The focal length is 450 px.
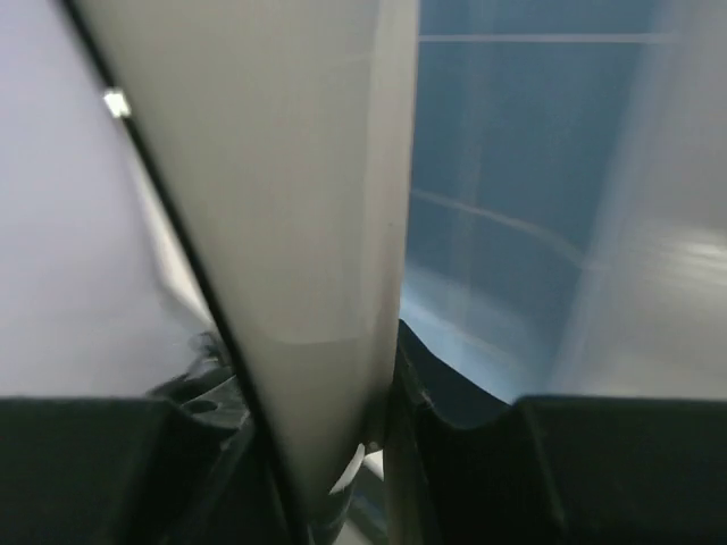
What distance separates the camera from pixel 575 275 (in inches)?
8.32

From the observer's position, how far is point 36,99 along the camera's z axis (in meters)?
0.60

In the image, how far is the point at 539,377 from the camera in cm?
24.8

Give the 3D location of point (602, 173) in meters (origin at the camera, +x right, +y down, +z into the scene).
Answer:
(0.102, -0.041, 0.187)

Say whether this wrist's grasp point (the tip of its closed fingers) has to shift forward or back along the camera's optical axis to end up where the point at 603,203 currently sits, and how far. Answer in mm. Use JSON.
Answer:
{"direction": "forward", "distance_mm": 41}

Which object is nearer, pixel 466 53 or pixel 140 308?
pixel 466 53

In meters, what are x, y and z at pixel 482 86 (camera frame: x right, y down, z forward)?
(0.059, -0.089, 0.216)

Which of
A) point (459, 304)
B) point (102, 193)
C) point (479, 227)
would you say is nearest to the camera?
point (479, 227)

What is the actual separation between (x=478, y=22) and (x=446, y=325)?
173 millimetres

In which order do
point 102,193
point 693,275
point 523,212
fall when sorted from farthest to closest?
point 102,193
point 523,212
point 693,275

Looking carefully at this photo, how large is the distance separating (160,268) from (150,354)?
0.17m

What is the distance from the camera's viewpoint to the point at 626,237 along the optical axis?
0.19m

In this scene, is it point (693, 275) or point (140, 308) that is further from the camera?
point (140, 308)

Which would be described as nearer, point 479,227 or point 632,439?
point 632,439

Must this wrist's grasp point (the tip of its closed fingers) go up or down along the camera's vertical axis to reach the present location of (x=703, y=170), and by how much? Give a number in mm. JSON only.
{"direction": "up", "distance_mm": 54}

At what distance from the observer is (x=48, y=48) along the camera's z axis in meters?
0.59

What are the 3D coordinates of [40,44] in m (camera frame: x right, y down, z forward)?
(-0.426, -0.299, 0.588)

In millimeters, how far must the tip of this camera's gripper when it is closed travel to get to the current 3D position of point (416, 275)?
153

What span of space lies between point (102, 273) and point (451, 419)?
0.79 meters

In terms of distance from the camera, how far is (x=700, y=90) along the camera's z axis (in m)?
0.15

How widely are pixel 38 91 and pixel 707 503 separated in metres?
0.78

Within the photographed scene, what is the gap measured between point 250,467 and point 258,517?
0.02m

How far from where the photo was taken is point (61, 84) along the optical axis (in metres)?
0.61

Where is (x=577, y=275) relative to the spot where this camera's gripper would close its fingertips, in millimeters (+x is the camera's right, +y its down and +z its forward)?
(105, -16, 61)

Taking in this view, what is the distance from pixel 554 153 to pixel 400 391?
153mm

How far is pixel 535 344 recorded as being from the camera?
0.24 metres

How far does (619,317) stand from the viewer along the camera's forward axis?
20.2cm
